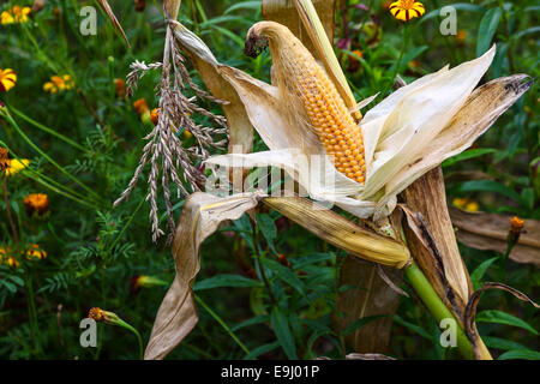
Query: Is the corn cob more than 100 mm in width?
Result: nope
Query: I'd like the real length of the corn cob, please. (Unit: mm) Use a full sentence.
Result: The longest side of the corn cob is approximately 180 mm.
Query: Compute the depth of the corn cob in camera coordinates. (Unit: mm) Use a full sentence.
Result: Relative to the camera, the corn cob sits at a depth of 845 mm.
